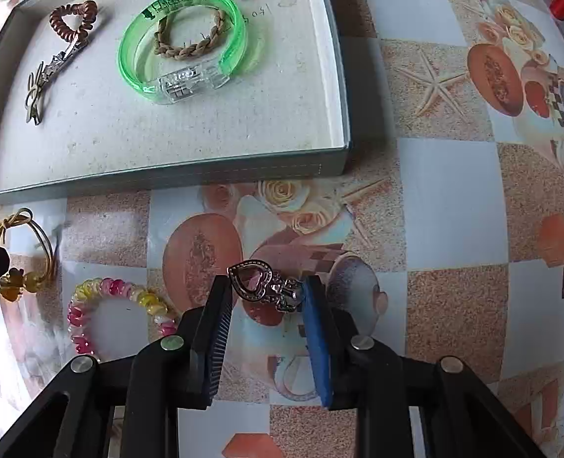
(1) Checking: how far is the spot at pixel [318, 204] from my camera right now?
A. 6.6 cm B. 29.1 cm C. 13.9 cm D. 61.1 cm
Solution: C.
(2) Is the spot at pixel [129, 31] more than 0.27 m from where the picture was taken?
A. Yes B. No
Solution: B.
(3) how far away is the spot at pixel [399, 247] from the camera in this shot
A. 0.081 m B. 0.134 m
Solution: B.
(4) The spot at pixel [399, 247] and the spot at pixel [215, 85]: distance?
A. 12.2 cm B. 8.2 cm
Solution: A.
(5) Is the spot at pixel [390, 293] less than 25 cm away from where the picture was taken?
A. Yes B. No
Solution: A.
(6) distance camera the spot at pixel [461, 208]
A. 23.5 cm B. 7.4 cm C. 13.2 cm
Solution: C.
